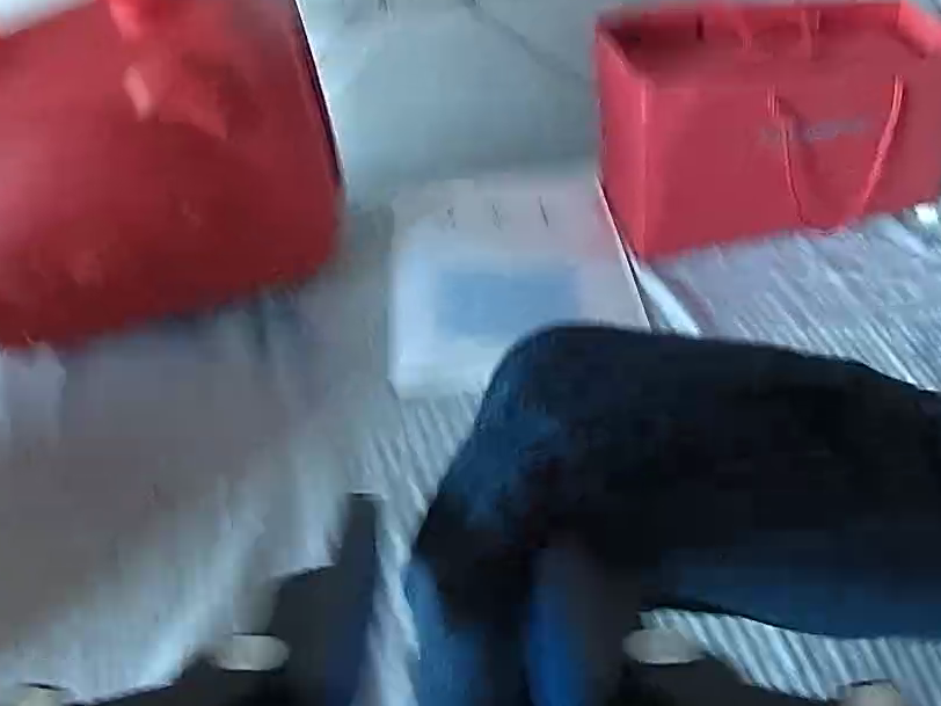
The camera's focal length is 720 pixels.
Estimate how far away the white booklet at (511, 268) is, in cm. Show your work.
Actual size ≈ 17.5 cm
Edge pixels: (387, 312), (615, 233)
Size in the image = √((615 - 387)² + (312 - 233)²) = 241 px
Distance = focal length · actual size / size in the image = 720 · 17.5 / 241 = 52.3 cm
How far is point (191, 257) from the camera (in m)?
0.450
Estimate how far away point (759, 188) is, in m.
0.449
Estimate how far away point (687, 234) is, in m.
0.478
